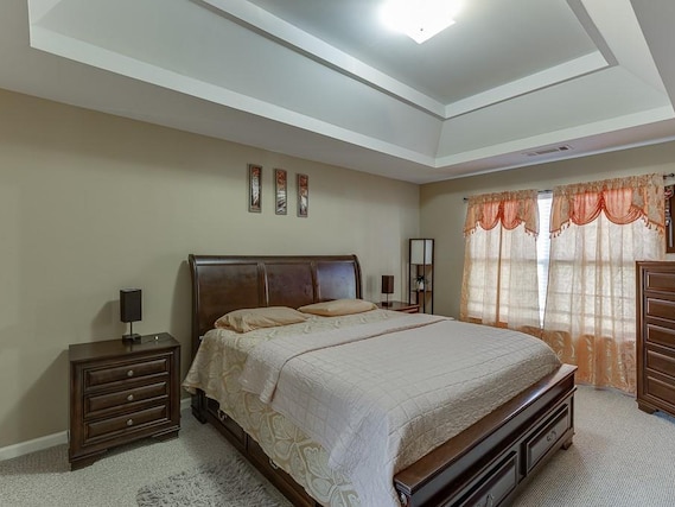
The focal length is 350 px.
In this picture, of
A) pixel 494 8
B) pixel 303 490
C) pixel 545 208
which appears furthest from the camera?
pixel 545 208

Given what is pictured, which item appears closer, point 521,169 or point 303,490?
point 303,490

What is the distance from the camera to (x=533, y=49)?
9.44 ft

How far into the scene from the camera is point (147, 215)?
9.75 feet

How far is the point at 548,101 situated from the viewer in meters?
3.38

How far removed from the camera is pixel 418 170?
15.4ft

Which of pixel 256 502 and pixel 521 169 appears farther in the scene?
pixel 521 169

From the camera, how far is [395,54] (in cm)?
290

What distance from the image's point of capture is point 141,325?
2.93 metres

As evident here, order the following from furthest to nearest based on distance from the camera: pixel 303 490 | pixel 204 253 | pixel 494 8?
pixel 204 253 → pixel 494 8 → pixel 303 490

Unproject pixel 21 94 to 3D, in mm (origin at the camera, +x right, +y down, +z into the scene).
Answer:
(-2240, -1126, 2408)

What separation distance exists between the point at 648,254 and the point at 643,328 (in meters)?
0.78

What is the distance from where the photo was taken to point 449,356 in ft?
7.15

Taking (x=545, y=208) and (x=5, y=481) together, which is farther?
(x=545, y=208)

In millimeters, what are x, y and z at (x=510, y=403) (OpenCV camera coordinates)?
(987, 858, 2083)

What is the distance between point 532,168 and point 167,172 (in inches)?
161

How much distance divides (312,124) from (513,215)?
111 inches

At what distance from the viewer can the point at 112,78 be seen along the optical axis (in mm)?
2234

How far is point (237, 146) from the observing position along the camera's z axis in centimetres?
354

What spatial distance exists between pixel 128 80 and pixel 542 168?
4.32 meters

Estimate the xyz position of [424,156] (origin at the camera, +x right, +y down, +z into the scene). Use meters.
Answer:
(1.04, -1.18, 4.37)

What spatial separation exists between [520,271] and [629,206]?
4.02 ft

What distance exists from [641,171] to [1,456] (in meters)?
5.88
